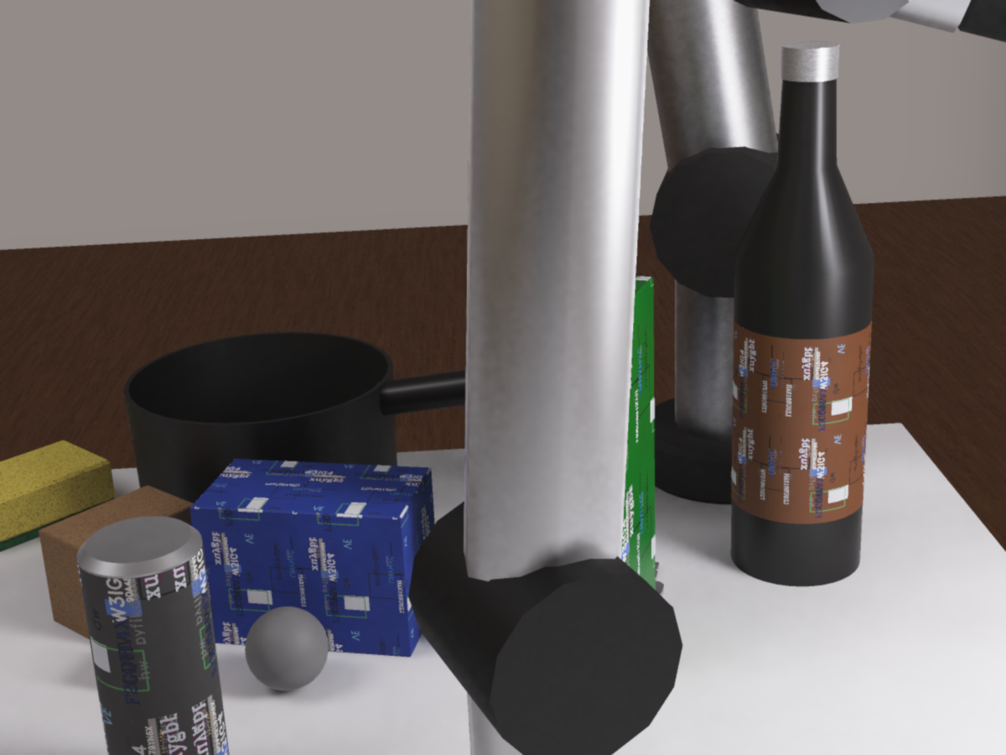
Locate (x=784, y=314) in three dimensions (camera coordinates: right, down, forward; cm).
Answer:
(15.1, -3.4, 79.0)

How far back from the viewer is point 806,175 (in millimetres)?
781

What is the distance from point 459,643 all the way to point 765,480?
1.158 feet

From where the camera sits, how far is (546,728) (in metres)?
0.507

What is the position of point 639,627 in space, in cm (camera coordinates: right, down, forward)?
(4.7, 8.7, 51.0)

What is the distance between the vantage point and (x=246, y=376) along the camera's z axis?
1021 millimetres

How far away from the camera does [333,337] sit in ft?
3.298

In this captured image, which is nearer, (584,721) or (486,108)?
(486,108)

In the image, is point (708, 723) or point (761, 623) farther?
point (761, 623)

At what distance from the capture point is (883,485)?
96.6cm

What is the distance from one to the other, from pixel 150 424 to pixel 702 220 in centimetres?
35.5

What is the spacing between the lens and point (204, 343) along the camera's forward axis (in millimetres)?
1001

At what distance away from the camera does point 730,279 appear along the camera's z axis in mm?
903

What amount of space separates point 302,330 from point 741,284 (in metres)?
3.624

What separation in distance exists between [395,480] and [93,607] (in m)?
0.218

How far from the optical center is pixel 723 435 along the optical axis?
3.136ft

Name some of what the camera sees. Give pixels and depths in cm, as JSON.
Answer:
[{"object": "bottle", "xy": [801, 348], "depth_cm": 79.3}, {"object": "box", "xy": [316, 549], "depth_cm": 77.6}]

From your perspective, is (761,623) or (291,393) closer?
(761,623)
